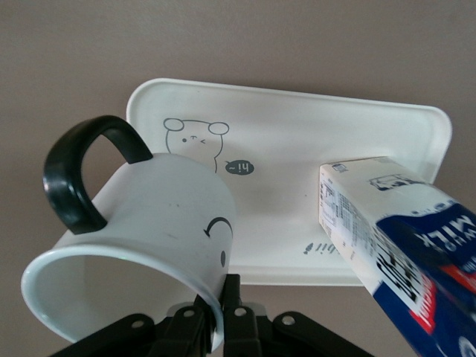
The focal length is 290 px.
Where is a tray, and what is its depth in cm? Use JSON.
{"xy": [265, 139], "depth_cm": 27.7}
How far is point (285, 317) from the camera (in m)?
0.110
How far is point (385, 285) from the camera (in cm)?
21.3
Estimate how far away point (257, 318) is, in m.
0.120
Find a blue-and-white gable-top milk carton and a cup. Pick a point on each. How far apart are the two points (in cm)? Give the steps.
Blue-and-white gable-top milk carton: at (405, 237), depth ≈ 18.2 cm
Cup: at (146, 247), depth ≈ 11.6 cm
Difference in the image plane ≈ 14.4 cm
Depth difference = 18.2 - 11.6 = 6.6 cm
Distance = √(difference in the image plane² + depth difference²) = √(14.4² + 6.6²) = 15.8 cm
